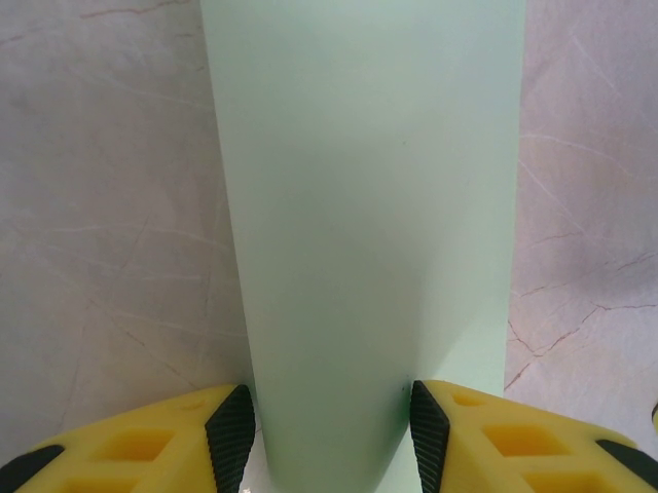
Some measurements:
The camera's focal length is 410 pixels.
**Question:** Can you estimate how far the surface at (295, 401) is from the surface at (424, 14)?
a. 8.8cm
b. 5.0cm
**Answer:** a.

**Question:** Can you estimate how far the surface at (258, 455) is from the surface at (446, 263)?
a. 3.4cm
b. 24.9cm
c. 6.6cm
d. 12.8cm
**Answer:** c.

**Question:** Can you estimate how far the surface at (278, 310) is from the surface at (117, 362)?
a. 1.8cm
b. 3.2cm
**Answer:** b.

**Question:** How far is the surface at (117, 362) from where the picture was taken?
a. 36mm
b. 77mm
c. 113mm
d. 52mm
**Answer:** b.

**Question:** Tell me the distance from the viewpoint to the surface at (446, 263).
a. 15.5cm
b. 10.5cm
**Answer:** b.

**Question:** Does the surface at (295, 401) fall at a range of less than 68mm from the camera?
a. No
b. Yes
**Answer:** a.

